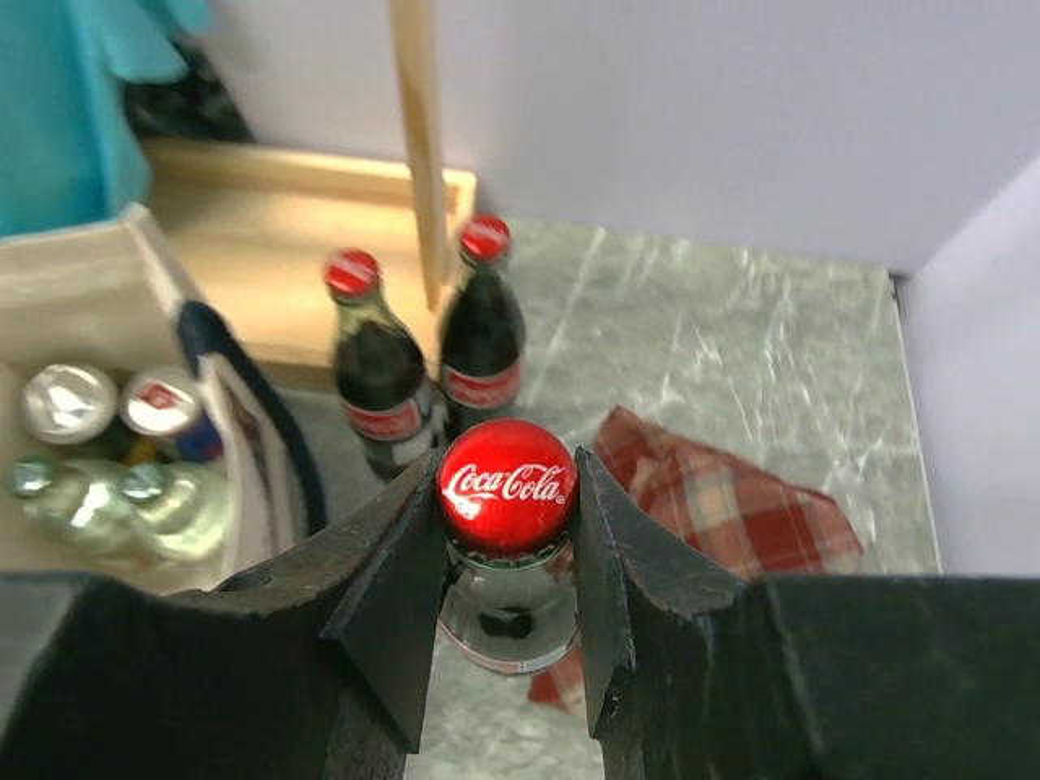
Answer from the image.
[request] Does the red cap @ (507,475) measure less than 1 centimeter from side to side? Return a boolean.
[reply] false
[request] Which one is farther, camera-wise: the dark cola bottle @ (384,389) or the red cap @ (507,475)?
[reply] the dark cola bottle
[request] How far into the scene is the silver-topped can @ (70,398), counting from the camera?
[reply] about 41.8 centimeters
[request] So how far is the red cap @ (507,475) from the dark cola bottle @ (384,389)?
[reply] about 29.1 centimeters
